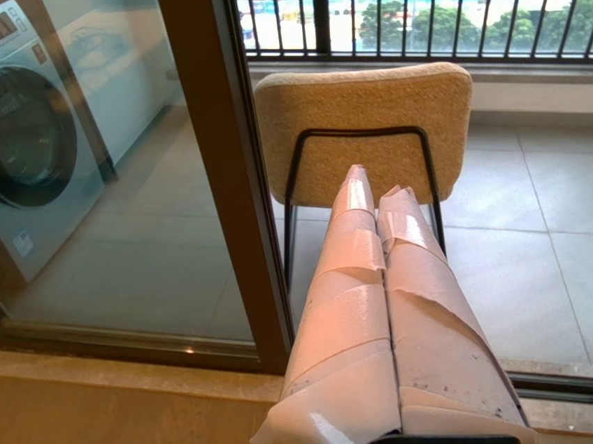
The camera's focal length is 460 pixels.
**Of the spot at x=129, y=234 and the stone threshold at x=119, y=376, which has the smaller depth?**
The spot at x=129, y=234, it seems.

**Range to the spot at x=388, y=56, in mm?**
It's about 2457 millimetres away.

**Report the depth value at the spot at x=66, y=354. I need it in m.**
About 1.516 metres.

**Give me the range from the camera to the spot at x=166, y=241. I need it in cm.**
Maybe 110.8 centimetres.

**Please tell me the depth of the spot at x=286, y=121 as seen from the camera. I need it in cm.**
I'd say 118.5 centimetres.

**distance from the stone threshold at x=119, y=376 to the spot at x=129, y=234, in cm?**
~57.8 centimetres

